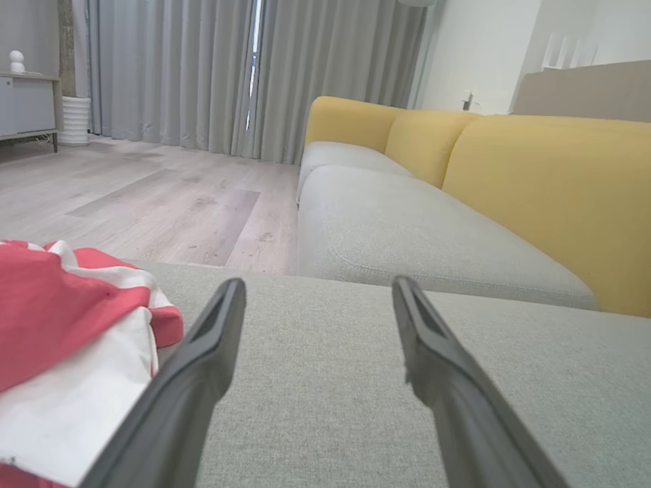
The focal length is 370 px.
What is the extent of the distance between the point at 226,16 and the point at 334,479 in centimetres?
387.0

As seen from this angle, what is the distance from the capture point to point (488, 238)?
856 millimetres

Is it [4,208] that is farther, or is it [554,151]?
[4,208]

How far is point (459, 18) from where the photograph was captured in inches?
103.62

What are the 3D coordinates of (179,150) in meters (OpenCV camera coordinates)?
(-1.336, -0.861, 3.402)

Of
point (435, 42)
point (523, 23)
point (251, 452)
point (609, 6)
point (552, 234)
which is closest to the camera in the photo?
point (251, 452)

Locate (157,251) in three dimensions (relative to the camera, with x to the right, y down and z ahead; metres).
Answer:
(-0.613, 0.029, 1.335)

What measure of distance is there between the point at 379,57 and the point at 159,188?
2.450 m

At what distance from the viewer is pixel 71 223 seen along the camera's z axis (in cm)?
145.1

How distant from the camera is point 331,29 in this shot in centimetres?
339.4

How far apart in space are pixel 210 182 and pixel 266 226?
87.4cm

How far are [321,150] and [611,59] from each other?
4.628 ft

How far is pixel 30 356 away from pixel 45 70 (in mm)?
3550

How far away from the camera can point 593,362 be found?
1.204ft

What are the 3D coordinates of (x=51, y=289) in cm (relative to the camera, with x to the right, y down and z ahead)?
(-14.3, 2.3, 18.6)

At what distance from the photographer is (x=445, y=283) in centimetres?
66.1

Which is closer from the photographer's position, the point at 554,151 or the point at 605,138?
the point at 605,138

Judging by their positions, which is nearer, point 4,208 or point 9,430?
point 9,430

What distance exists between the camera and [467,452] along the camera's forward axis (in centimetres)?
6.1

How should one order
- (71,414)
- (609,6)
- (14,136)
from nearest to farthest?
1. (71,414)
2. (609,6)
3. (14,136)

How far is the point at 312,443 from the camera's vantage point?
22.8cm

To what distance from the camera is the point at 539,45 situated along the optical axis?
5.666ft

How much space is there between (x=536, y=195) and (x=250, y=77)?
310.1 cm
